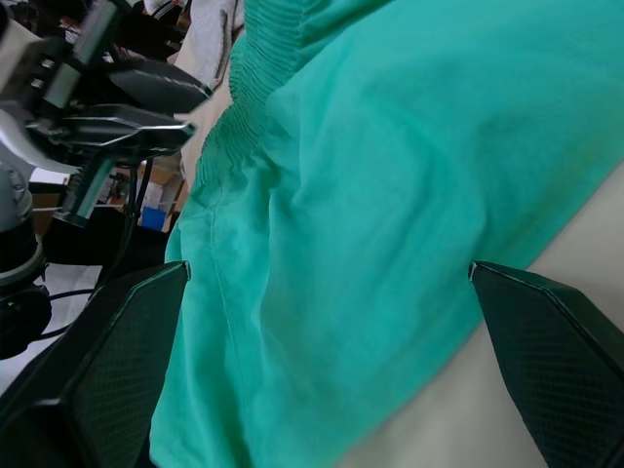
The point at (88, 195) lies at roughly 7 in from the camera.
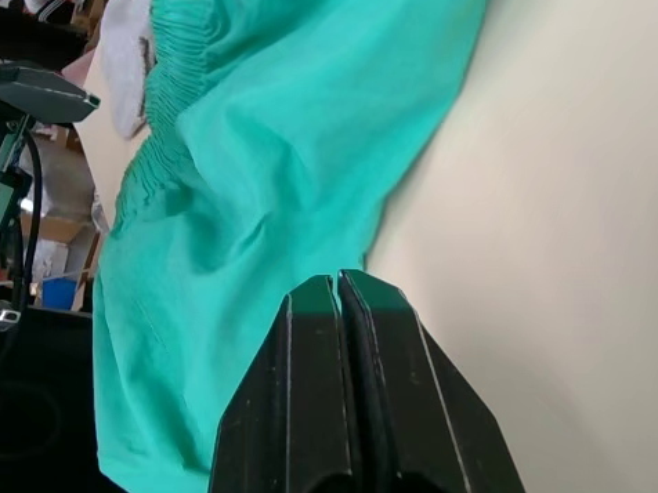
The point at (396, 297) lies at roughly 3 in from the camera.
